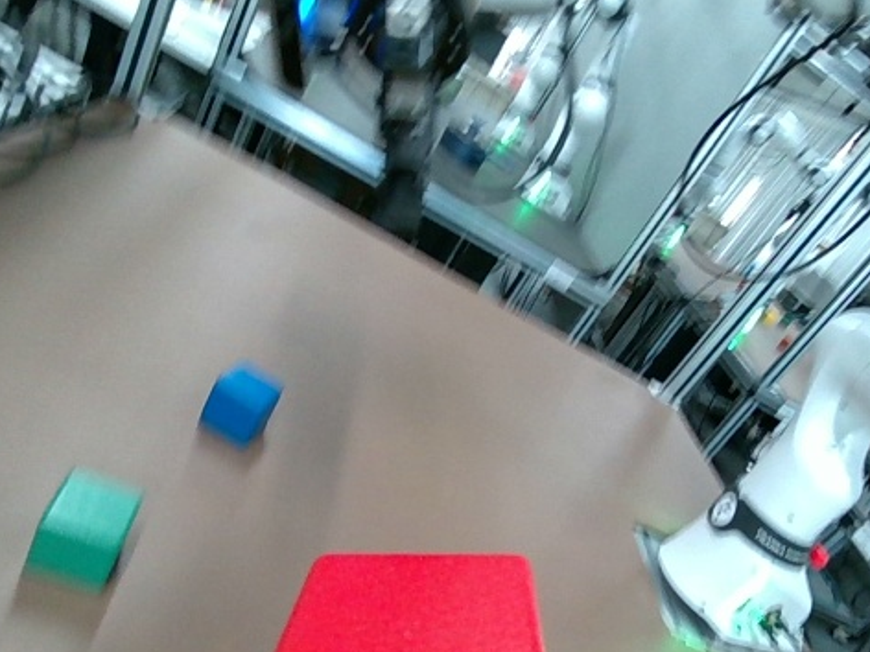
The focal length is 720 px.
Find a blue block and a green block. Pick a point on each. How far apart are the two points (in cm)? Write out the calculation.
Blue block: pixel (244, 398), depth ≈ 65.0 cm
Green block: pixel (83, 527), depth ≈ 45.4 cm
Gap across the image ≈ 10.2 cm
Depth gap = 65.0 - 45.4 = 19.6 cm
Total distance = √(gap across the image² + depth gap²) = √(10.2² + 19.6²) = 22.1 cm
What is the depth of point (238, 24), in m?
1.761
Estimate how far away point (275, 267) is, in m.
1.014
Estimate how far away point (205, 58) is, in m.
1.743
